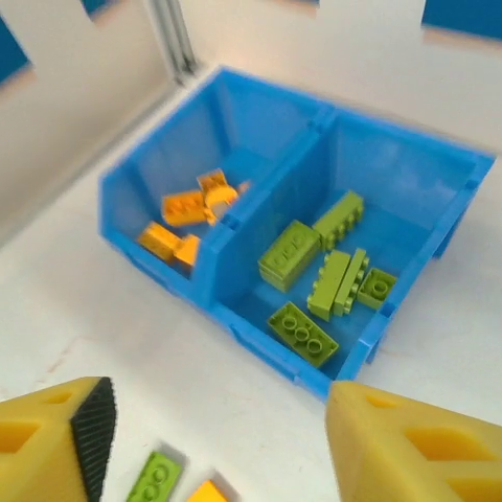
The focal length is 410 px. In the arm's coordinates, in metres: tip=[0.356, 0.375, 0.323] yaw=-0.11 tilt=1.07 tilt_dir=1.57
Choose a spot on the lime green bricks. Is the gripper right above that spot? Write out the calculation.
Lime green bricks: pixel (332, 280)
Spot straight below the gripper: (285, 489)
Gap right in the picture ≈ 0.060 m
Gap up in the picture ≈ 0.174 m
Picture right, in the arm's axes = (cos(yaw), sin(yaw)) = (cos(-0.11), sin(-0.11)) = (0.994, -0.110)
Picture up, in the arm's axes = (-sin(yaw), cos(yaw)) = (0.110, 0.994)
Move = gap right × picture right + gap up × picture up = 0.060 × (0.994, -0.110) + 0.174 × (0.110, 0.994) = (0.079, 0.166) m
New position = tip + move = (0.356, 0.375) + (0.079, 0.166) = (0.435, 0.541) m
Length of the move = √(0.079² + 0.166²) = 0.184 m
Lined up (within 0.02 m)? 0.184 ≥ 0.02, so no
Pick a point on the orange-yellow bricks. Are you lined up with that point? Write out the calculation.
Orange-yellow bricks: pixel (185, 214)
Spot straight below the gripper: (285, 489)
Gap right in the picture ≈ -0.091 m
Gap up in the picture ≈ 0.279 m
Picture right, in the arm's axes = (cos(yaw), sin(yaw)) = (cos(-0.11), sin(-0.11)) = (0.994, -0.110)
Picture up, in the arm's axes = (-sin(yaw), cos(yaw)) = (0.110, 0.994)
Move = gap right × picture right + gap up × picture up = -0.091 × (0.994, -0.110) + 0.279 × (0.110, 0.994) = (-0.060, 0.287) m
New position = tip + move = (0.356, 0.375) + (-0.060, 0.287) = (0.296, 0.662) m
Length of the move = √((-0.060)² + 0.287²) = 0.293 m
Lined up (within 0.02 m)? 0.293 ≥ 0.02, so no
